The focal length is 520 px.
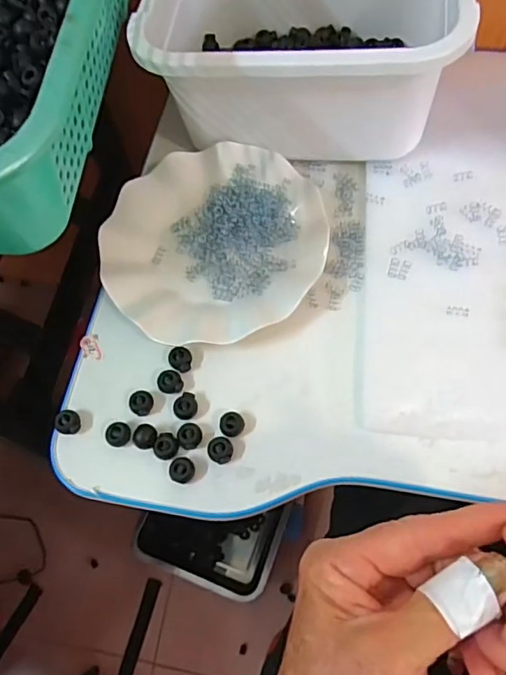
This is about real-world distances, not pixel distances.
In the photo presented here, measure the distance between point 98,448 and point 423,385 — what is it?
9.54 inches

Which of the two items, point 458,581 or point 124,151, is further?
point 124,151

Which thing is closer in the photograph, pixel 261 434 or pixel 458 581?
pixel 458 581

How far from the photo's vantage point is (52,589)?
3.160 ft

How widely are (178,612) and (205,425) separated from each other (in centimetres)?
70.2

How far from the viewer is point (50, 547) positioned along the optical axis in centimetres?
98.0

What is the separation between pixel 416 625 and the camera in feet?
0.656

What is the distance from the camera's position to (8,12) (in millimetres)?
400

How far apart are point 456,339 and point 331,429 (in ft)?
0.378

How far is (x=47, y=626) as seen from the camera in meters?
0.942

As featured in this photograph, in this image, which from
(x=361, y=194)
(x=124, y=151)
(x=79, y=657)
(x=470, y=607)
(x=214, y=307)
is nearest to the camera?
(x=470, y=607)

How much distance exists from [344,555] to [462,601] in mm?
49

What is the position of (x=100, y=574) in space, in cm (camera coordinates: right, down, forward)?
(-27.9, 43.5, 95.9)

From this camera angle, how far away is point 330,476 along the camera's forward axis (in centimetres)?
36.6

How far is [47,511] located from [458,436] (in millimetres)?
871

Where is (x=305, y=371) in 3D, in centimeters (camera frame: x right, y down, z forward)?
(4.1, 2.6, 40.1)

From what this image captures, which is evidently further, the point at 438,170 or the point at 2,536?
the point at 2,536

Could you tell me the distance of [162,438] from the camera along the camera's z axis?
37.3 cm

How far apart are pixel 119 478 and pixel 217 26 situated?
1.434ft

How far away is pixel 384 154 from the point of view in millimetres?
456

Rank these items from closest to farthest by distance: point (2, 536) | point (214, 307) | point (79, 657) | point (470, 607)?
1. point (470, 607)
2. point (214, 307)
3. point (79, 657)
4. point (2, 536)

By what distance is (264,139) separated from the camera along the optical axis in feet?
1.494

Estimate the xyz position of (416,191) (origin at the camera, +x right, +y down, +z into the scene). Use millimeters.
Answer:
(140, -125, 447)
